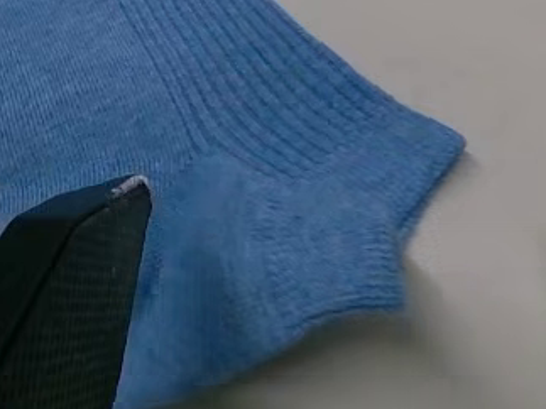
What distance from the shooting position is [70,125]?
0.486 feet

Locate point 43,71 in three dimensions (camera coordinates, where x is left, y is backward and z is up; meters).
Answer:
(0.054, -0.156, 0.031)

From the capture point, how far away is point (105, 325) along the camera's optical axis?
0.086 meters

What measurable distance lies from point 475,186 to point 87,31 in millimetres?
99

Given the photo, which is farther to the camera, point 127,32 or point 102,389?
point 127,32

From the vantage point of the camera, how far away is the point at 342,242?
0.416 ft

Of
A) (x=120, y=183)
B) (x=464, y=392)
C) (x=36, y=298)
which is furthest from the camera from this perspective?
(x=464, y=392)

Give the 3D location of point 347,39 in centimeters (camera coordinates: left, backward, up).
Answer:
(-1.8, -16.1, 4.1)

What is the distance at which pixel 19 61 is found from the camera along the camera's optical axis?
6.22 inches

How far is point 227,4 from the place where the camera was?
0.163 metres

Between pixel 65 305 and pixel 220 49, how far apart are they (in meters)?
0.098

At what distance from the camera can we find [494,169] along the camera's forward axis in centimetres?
14.1

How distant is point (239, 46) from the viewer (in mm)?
158

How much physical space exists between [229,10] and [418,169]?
6.3 centimetres

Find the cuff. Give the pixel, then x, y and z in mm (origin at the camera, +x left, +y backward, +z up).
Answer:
(288, 269), at (-3, -123, -12)

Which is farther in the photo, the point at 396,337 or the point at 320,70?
the point at 320,70

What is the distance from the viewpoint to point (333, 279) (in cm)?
12.0

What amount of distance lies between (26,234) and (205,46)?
0.307 ft
